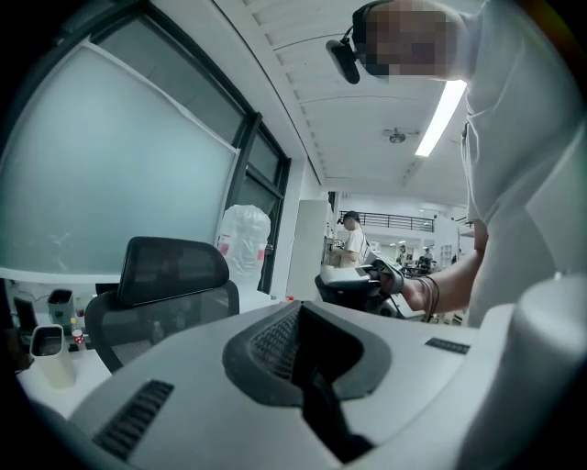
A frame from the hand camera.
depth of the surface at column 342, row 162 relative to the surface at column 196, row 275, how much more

roughly 2.127 m

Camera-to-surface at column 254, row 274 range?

roughly 0.674 m

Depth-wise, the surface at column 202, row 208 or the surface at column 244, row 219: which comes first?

the surface at column 244, row 219

